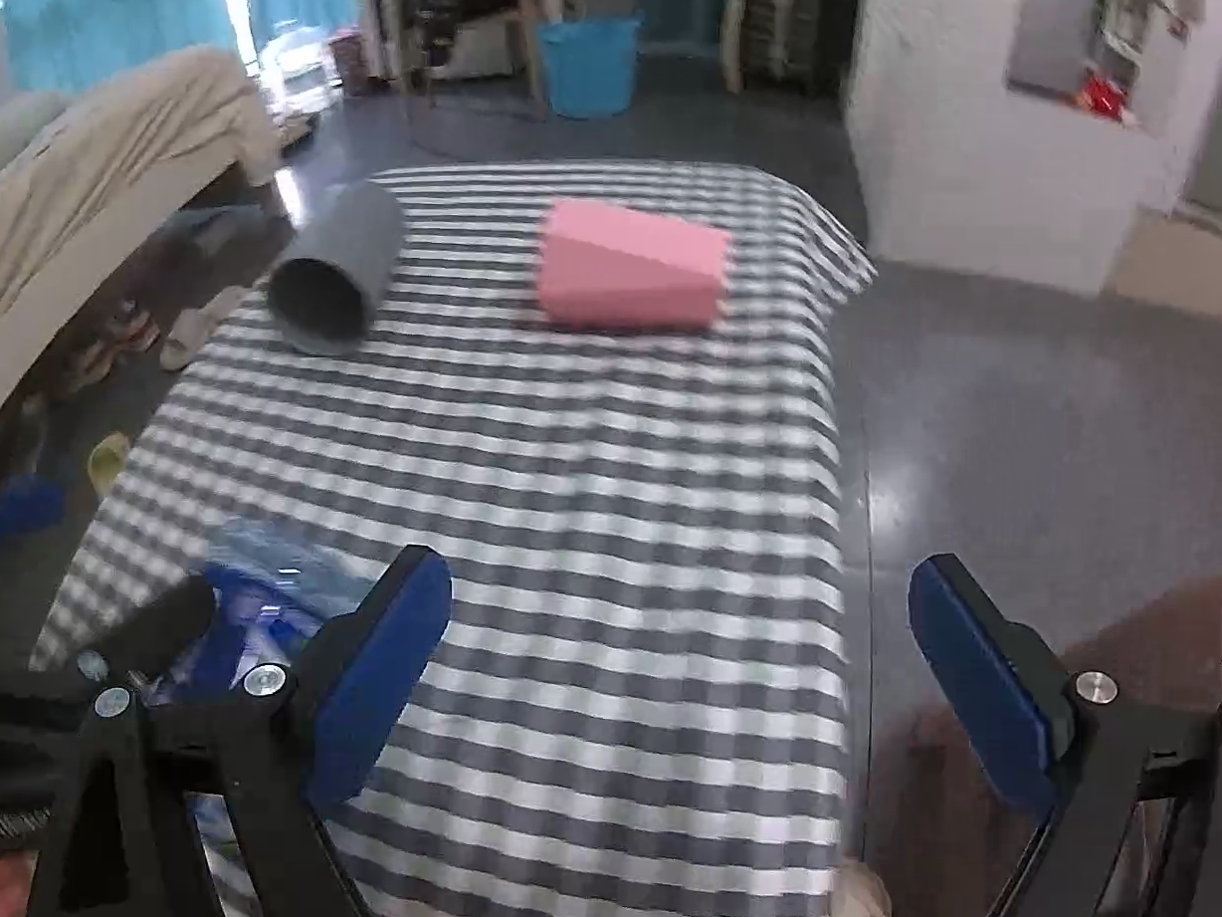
In this image, is the pink box narrower than 0.1 m?
[a] No
[b] Yes

b

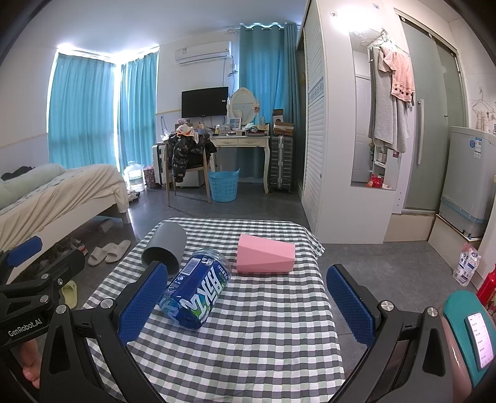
In this image, is the blue basket narrower than 0.6 m?
[a] No
[b] Yes

b

